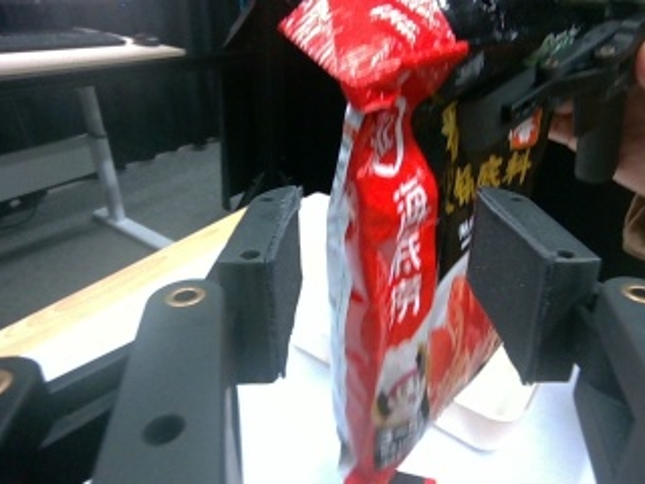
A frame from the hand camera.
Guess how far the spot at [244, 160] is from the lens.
1.662 m
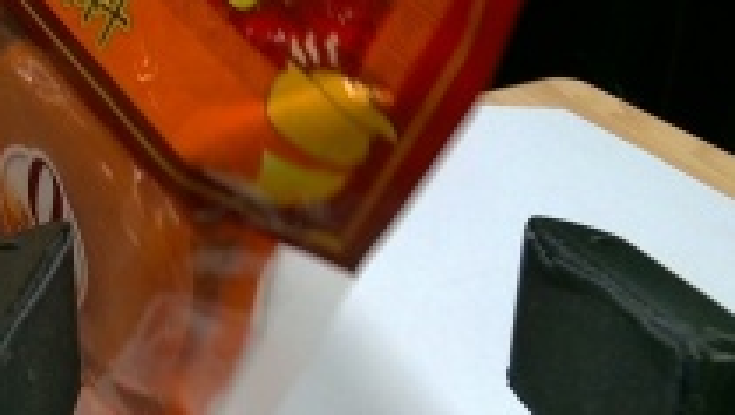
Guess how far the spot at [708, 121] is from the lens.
1.609 m
